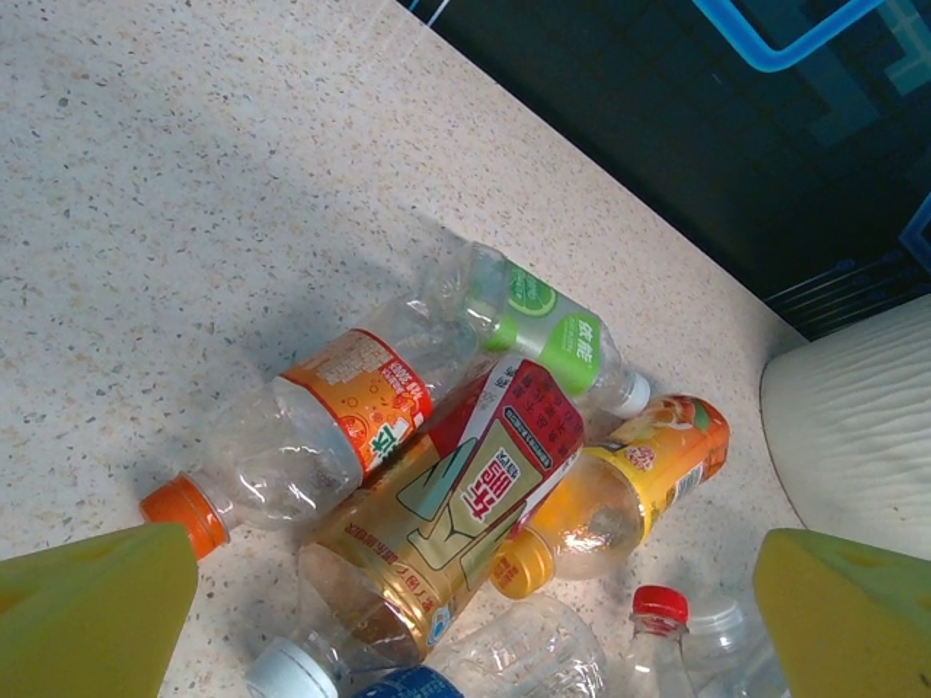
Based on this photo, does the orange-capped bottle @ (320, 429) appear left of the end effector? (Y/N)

Y

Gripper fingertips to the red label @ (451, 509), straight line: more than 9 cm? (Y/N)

Y

